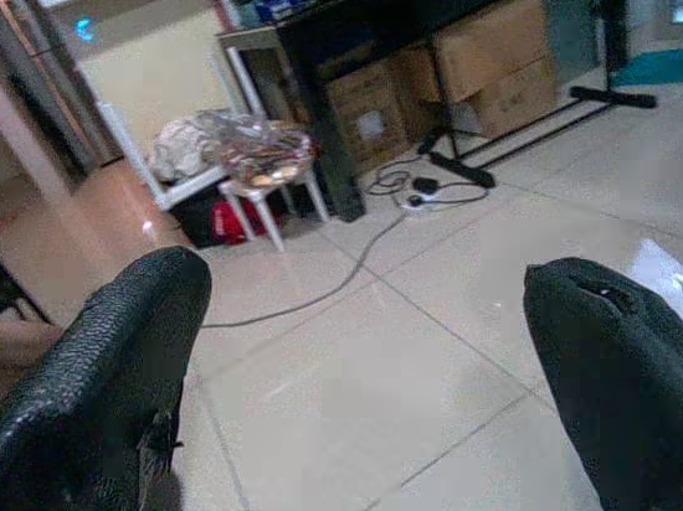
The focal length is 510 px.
[request] Next: the surface at (317,320) or the surface at (555,357), which is closer to the camera?
[A] the surface at (555,357)
[B] the surface at (317,320)
[reply] [A] the surface at (555,357)
[request] Measure the surface at (555,357) to the small white stool near (266,190), straight line.
[A] 105.9 inches
[B] 62.2 inches
[reply] [B] 62.2 inches
[request] How far off is the surface at (494,455) from the surface at (446,454)?
[A] 7.1 inches
[B] 3.3 inches
[reply] [B] 3.3 inches
[request] Measure the straight-line distance from the surface at (317,320) to the surface at (191,278).
[A] 102.9 inches
[B] 72.5 inches
[C] 51.0 inches
[D] 35.9 inches
[reply] [C] 51.0 inches
[request] Which of these two is further from the camera: the small white stool near (266,190), the surface at (446,454)?
[A] the surface at (446,454)
[B] the small white stool near (266,190)
[reply] [B] the small white stool near (266,190)
